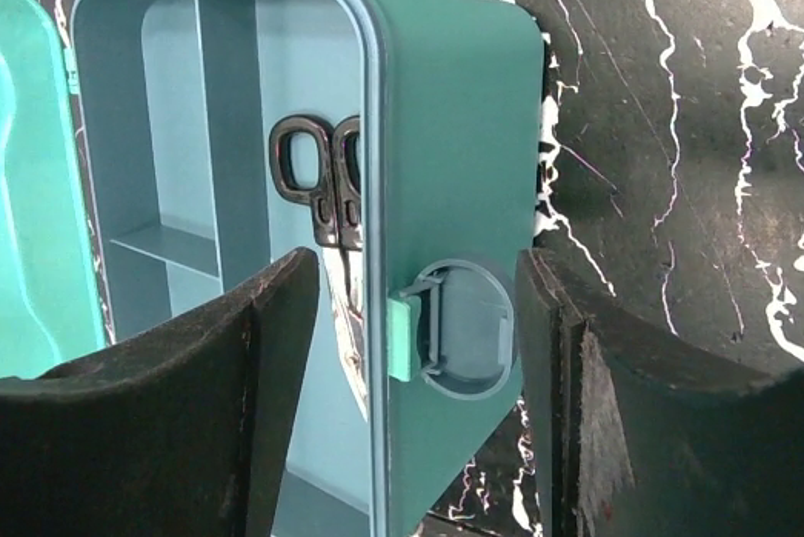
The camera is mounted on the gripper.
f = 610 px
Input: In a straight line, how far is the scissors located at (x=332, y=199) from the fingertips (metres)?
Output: About 0.072 metres
